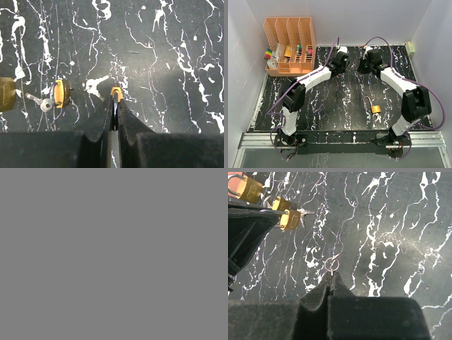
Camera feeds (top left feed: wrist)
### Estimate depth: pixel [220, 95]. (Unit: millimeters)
254 mm

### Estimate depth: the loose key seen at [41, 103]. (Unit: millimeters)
259 mm

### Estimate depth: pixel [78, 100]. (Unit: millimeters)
259 mm

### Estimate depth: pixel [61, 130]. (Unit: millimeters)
260 mm

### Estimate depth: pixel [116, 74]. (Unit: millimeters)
258 mm

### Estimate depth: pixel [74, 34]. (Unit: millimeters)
259 mm

